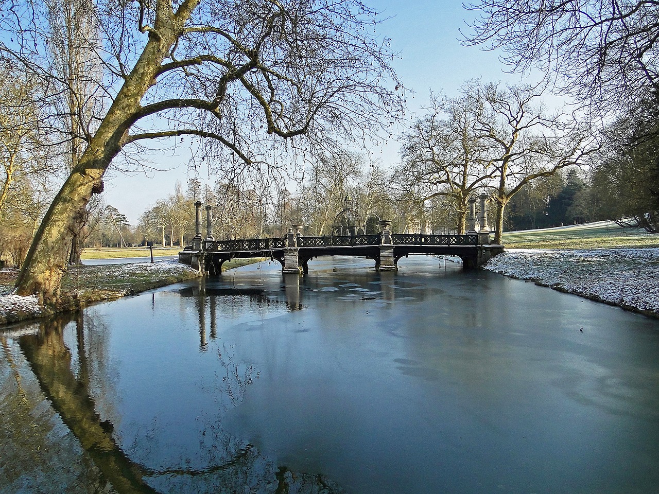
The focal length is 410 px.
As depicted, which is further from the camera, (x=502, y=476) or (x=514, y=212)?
(x=514, y=212)

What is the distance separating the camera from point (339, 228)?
187ft

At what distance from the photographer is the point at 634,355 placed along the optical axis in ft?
22.5

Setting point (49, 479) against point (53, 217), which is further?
point (53, 217)

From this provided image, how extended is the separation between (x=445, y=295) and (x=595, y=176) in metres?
18.1

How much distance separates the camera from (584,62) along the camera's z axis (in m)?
7.96

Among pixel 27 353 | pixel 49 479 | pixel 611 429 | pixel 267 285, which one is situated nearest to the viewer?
pixel 49 479

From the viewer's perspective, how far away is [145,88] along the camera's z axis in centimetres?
1127

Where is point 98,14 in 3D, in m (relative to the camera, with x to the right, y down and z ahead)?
(-5.36, -5.40, 9.50)

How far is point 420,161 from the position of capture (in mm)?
32594

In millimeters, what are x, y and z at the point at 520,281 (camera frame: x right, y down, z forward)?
(8676, 1581, 18625)

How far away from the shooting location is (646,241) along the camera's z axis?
97.7 feet

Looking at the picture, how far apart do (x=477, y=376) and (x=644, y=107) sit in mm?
9334

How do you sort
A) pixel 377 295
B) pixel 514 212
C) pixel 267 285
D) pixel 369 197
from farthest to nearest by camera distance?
pixel 514 212 → pixel 369 197 → pixel 267 285 → pixel 377 295

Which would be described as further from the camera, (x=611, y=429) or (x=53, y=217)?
(x=53, y=217)

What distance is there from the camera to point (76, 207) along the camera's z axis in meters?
11.3

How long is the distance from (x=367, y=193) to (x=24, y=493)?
184 ft

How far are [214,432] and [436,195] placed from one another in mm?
30934

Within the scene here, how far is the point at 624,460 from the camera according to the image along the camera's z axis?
3.70m

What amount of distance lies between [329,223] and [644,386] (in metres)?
54.4

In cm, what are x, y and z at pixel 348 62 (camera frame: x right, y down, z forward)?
(45, -426, 946)

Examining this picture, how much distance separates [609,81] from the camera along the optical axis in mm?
8594

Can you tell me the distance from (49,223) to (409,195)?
2588cm
